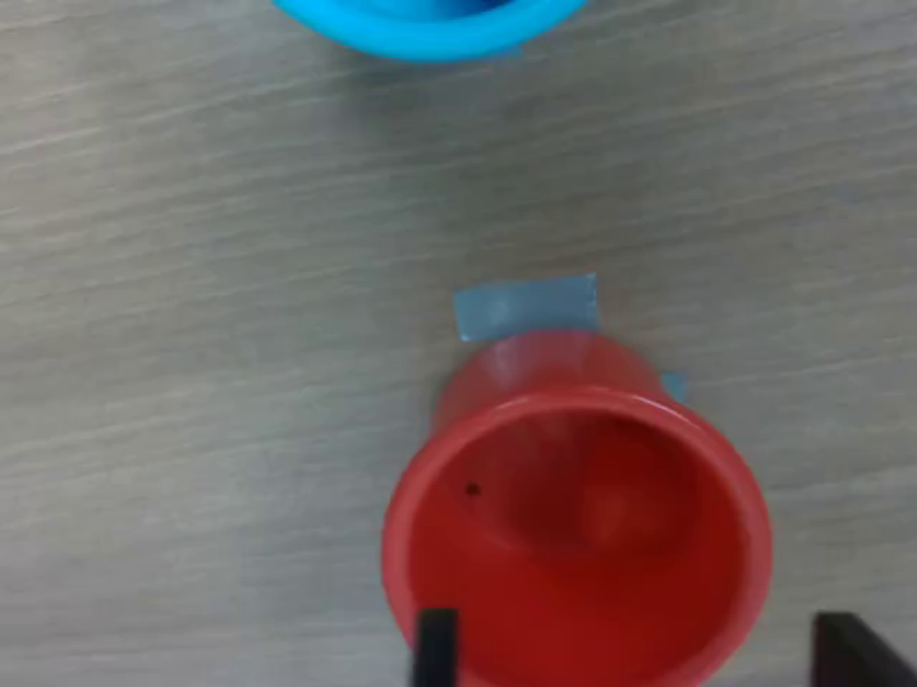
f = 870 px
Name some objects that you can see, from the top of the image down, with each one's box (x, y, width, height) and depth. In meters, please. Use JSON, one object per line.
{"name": "blue tape piece", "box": [453, 273, 146, 69], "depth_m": 0.271}
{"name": "red plastic cup", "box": [383, 331, 388, 356], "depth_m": 0.284}
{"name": "blue tape piece", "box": [659, 372, 27, 32], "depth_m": 0.278}

